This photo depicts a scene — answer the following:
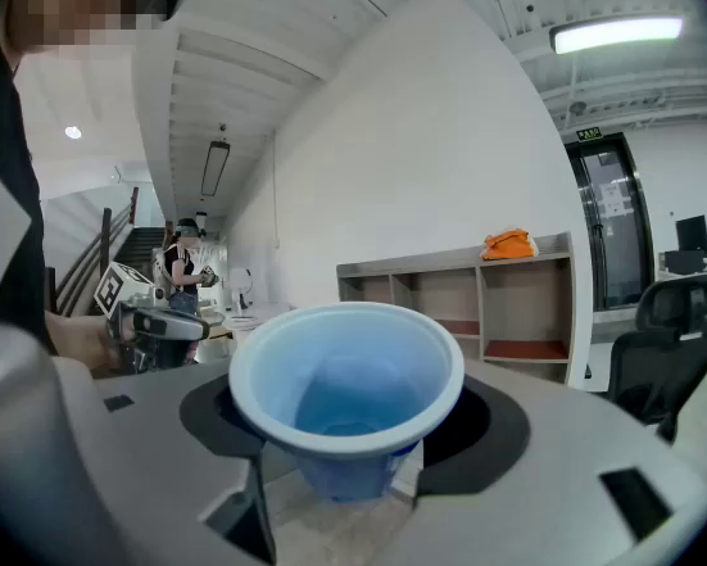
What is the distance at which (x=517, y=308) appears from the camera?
52.7 cm

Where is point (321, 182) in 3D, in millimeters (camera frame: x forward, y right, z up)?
(1175, -216, 664)

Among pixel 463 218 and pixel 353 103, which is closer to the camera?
pixel 463 218

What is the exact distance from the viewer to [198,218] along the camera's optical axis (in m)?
3.002

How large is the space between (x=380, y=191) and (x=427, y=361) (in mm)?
901

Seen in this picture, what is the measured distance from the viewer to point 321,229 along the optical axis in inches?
47.92

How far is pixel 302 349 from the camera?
0.327 feet

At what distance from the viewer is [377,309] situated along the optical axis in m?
0.101

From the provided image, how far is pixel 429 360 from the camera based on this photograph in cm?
9.0

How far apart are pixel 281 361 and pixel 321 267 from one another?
46.88 inches

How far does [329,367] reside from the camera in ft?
0.348

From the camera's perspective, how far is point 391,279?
72.2 cm

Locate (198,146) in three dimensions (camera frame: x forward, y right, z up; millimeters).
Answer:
(1565, -1839, 1541)

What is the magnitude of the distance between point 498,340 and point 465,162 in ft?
2.108

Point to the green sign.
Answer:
[587,134]

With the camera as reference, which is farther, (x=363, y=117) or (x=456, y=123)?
(x=363, y=117)

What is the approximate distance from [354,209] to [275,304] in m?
1.241

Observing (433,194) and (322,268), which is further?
(322,268)
